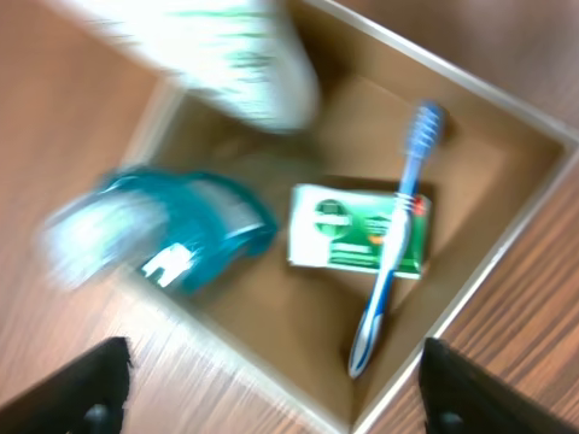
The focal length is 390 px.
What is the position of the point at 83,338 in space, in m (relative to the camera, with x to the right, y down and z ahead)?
(-0.196, 0.116, 0.364)

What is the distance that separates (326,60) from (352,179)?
89 millimetres

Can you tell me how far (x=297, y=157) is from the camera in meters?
0.300

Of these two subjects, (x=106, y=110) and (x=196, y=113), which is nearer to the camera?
(x=196, y=113)

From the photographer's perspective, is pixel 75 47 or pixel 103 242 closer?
pixel 103 242

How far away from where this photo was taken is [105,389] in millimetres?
81

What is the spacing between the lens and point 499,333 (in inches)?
10.92

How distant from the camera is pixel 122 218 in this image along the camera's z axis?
0.152 m

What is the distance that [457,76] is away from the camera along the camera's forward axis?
18.2cm

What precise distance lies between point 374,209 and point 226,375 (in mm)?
191

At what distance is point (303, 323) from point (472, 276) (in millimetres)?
153

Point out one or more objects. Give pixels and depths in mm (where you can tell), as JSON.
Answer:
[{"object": "white tube", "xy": [234, 60], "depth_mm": 138}, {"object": "container", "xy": [499, 198]}, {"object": "blue toothbrush", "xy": [395, 235], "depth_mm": 259}, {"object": "green-and-white packet", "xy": [343, 227], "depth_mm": 269}]

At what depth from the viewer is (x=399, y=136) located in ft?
0.923

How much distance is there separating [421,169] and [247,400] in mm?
233

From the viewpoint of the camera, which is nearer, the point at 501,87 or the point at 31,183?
the point at 501,87

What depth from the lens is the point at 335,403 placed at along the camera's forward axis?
23.2 cm

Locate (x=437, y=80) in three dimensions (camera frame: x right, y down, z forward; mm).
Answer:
(73, -68, 197)

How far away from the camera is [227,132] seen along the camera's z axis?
30.5cm
